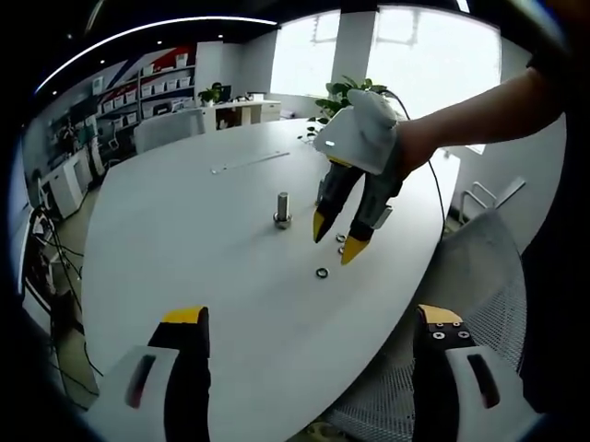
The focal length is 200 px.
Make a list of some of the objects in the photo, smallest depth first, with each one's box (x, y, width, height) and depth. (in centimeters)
- silver metal bolt: [273, 192, 19, 37], 35.4 cm
- white desk: [82, 120, 360, 322], 36.3 cm
- green potted plant: [305, 76, 90, 64], 83.8 cm
- green potted plant: [197, 87, 22, 20], 248.6 cm

